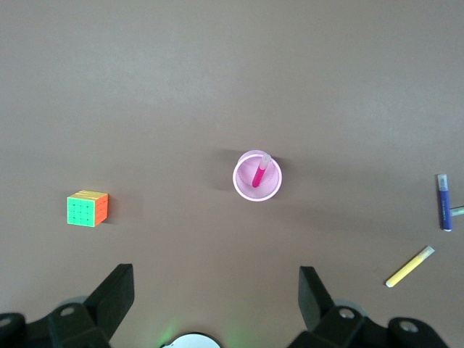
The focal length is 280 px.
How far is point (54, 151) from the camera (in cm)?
62.4
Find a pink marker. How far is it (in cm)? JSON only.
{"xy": [266, 159], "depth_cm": 49.7}
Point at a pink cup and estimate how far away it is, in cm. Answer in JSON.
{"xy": [268, 185], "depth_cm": 57.0}
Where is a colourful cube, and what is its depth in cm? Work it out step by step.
Location: (88, 206)
Edge pixels: (87, 191), (87, 226)
Span in pixels = 226 - 191 = 35 px
Real span ~ 7.9 cm
Depth = focal length * real span / span in pixels = 280 * 7.9 / 35 = 63.2 cm
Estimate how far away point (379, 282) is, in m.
0.650
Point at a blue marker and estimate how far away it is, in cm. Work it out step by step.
Location: (446, 225)
Edge pixels: (442, 174), (447, 231)
Span in pixels = sqrt((447 - 442)**2 + (231 - 174)**2) = 57 px
Real span ~ 12.8 cm
Depth = focal length * real span / span in pixels = 280 * 12.8 / 57 = 62.9 cm
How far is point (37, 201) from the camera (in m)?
0.649
